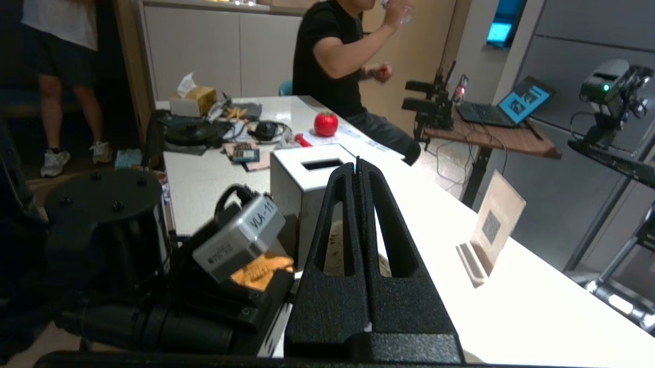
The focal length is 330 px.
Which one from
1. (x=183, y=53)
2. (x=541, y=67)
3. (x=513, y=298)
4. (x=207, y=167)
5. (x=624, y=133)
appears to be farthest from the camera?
(x=183, y=53)

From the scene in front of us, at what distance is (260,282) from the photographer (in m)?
0.469

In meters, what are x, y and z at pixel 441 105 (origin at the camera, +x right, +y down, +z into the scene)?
(0.462, -0.320, 1.344)

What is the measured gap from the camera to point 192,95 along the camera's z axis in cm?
108.7

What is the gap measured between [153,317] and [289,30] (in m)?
2.336

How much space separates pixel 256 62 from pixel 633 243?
2160mm

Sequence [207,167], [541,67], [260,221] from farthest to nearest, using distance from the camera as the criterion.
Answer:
[541,67] → [207,167] → [260,221]

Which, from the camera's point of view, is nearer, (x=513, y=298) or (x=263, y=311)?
(x=263, y=311)

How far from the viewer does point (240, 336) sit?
21.3cm

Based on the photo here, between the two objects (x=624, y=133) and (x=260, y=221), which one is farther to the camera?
(x=624, y=133)

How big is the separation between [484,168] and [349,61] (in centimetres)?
77.8

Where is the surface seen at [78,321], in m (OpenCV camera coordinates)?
(-0.169, 0.094, 0.218)

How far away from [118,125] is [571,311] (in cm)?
288.4

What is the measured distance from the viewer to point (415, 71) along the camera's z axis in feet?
9.937

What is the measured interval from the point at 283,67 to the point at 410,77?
1.289 meters

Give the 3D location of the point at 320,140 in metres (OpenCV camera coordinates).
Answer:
(-0.028, -0.137, 1.043)

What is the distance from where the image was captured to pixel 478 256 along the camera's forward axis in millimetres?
588

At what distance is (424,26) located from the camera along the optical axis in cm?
283.7

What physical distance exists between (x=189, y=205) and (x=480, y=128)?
1.195m

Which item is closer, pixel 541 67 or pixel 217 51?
pixel 541 67

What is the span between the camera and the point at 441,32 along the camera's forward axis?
295.0 centimetres

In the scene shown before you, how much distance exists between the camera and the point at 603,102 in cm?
101.1

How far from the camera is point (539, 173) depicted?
155.1 centimetres
